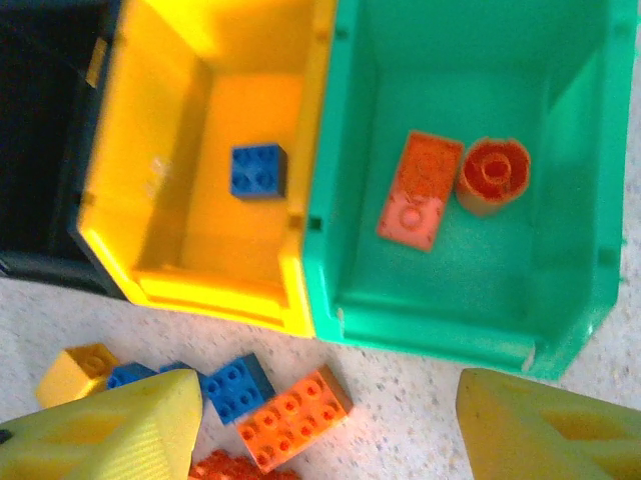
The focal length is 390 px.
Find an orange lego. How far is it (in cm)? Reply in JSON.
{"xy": [303, 412], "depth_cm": 22.4}
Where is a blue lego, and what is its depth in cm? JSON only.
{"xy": [238, 387], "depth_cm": 23.6}
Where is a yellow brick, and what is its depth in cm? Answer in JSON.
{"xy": [78, 374], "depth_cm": 25.1}
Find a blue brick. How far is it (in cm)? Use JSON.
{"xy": [125, 374], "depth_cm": 25.7}
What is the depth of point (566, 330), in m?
0.159
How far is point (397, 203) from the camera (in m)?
0.227
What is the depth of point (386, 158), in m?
0.242
